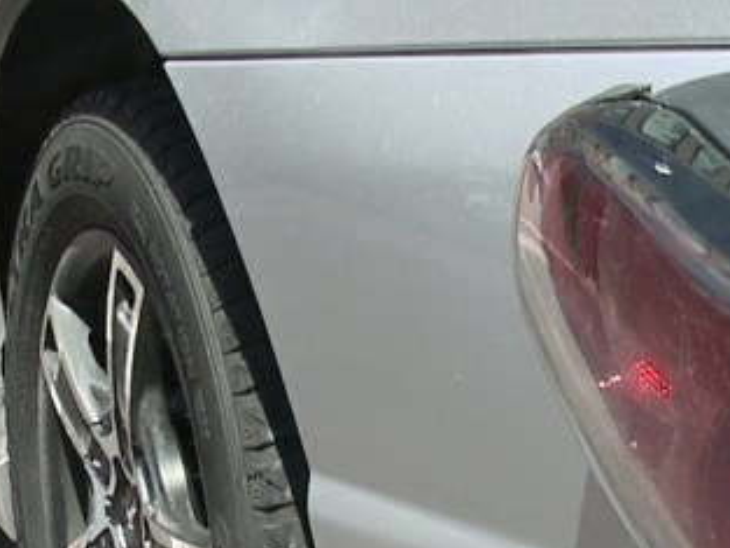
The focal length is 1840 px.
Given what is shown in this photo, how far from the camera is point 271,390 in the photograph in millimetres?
1797

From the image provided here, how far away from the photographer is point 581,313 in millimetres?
1067

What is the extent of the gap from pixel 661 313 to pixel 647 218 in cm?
5

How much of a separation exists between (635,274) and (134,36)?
1260mm

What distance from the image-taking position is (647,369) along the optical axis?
1.02 meters

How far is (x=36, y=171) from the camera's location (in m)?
2.23

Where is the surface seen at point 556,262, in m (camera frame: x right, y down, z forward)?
(0.11, -0.01, 1.08)

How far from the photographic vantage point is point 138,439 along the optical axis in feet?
6.87

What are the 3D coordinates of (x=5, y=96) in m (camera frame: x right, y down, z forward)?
(-0.45, -0.22, 2.43)

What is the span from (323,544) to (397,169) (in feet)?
1.29

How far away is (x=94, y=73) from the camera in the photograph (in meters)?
2.26

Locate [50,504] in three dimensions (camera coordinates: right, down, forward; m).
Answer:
(-0.40, 0.30, 2.39)

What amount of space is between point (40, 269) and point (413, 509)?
0.84 meters

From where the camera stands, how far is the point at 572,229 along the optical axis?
1.05m

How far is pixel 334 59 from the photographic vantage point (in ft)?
5.23

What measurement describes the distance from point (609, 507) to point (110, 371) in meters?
0.92

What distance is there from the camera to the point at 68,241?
2182 mm
